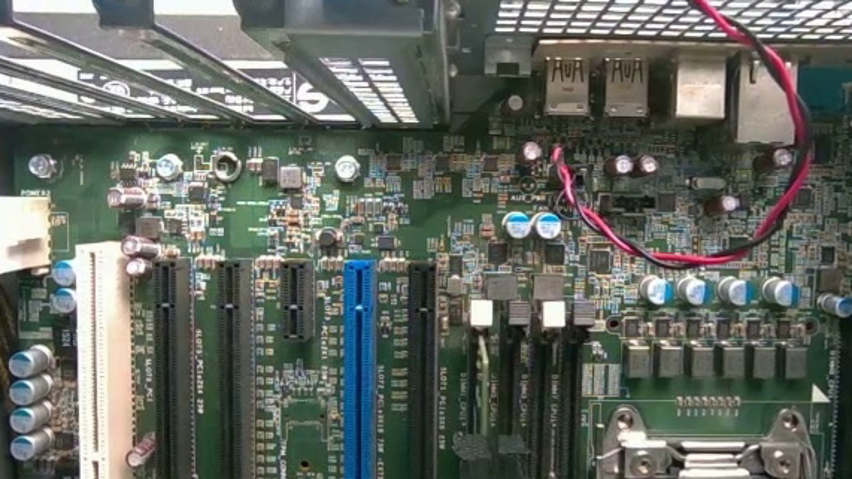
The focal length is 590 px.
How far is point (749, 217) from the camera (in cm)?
19.5
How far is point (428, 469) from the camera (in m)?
0.194
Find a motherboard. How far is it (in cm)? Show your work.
Pixel: (294, 323)
Opposite edges: (54, 353), (839, 334)
Size in the image = √((839 − 54)² + (353 − 334)²) = 785 px
Real size ≈ 26.2 cm
Distance = focal length × real size ÷ size in the image = 590 × 26.2 ÷ 785 = 19.7 cm
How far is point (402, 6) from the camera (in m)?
0.083
